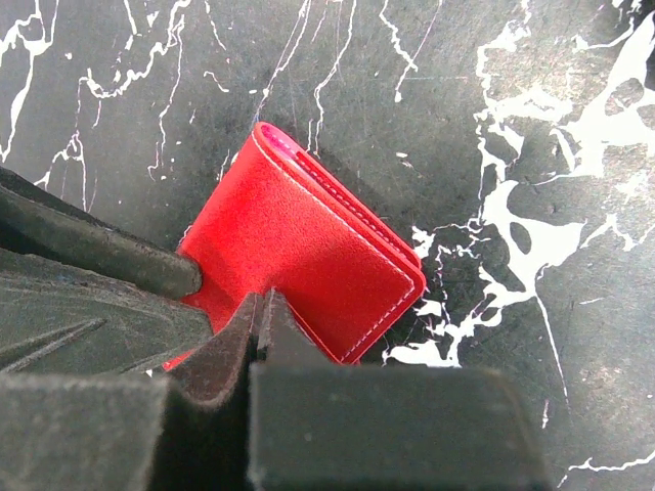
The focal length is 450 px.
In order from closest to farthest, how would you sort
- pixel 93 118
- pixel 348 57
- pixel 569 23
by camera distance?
1. pixel 569 23
2. pixel 348 57
3. pixel 93 118

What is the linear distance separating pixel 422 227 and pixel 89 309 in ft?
0.34

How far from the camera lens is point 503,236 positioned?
0.14 m

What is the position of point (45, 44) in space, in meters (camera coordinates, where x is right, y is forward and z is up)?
(-0.133, 0.197, 0.095)

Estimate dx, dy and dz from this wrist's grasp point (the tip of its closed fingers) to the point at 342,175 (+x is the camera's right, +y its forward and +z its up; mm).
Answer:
(26, 5, 43)

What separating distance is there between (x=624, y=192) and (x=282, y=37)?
0.372 feet

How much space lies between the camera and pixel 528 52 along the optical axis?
126 mm

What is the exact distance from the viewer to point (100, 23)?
18.2cm

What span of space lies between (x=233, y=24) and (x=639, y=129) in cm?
13.0

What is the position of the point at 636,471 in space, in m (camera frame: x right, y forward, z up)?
(0.088, 0.134, -0.065)

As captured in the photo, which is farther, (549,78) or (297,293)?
(297,293)

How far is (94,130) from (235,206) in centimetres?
9.4

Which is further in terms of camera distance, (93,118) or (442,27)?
(93,118)

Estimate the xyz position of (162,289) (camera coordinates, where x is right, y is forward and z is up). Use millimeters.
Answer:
(-62, 162, -17)

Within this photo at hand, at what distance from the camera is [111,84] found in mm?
185

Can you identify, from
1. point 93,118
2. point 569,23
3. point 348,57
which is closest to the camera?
point 569,23

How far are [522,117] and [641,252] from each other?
0.156 ft

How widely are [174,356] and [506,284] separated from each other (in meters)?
0.11

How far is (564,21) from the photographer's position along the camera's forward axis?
0.12 metres

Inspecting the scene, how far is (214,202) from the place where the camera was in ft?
0.52

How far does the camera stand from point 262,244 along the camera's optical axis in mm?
150

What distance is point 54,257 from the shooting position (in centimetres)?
14.2

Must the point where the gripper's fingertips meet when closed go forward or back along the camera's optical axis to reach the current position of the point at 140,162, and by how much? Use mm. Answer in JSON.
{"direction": "forward", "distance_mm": 38}

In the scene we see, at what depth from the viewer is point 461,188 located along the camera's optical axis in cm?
13.9

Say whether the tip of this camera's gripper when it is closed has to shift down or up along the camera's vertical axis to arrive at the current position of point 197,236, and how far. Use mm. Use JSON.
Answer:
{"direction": "up", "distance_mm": 22}

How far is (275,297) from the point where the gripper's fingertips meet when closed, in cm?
1.2
